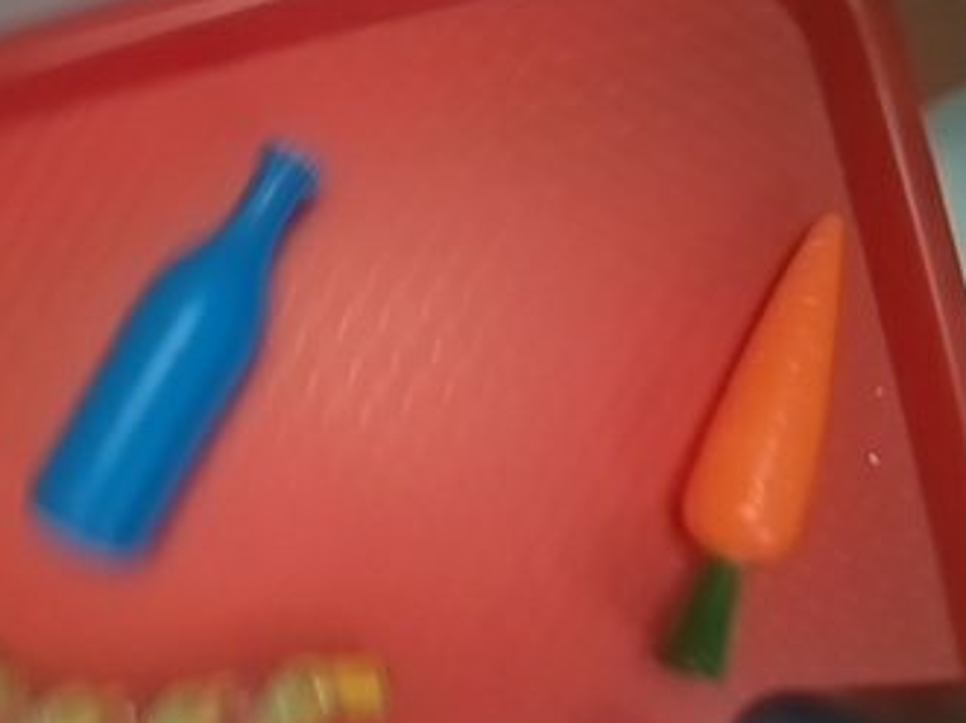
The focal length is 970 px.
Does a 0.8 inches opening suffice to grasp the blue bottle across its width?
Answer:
no
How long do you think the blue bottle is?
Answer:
4.3 inches
